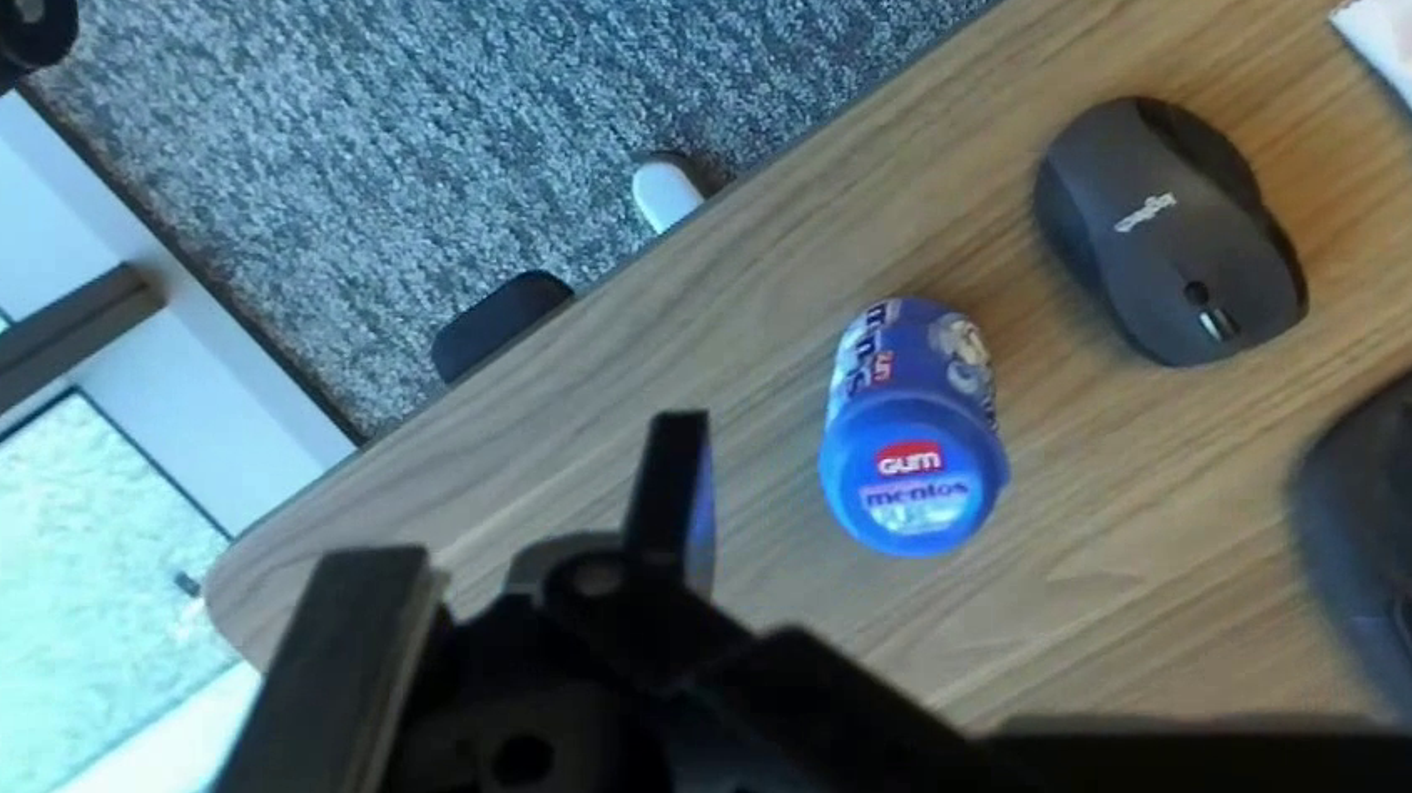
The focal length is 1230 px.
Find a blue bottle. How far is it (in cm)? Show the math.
Location: (908, 461)
Opposite edges: (822, 442), (993, 412)
Apparent span = sqrt((993 - 822)^2 + (442 - 412)^2) = 174 px
True span: about 5.3 cm
Depth = focal length * true span / apparent span = 1230 * 5.3 / 174 = 37.5 cm
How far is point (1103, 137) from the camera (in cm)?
40.5
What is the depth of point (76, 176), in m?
1.253
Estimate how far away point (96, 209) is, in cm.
126.4
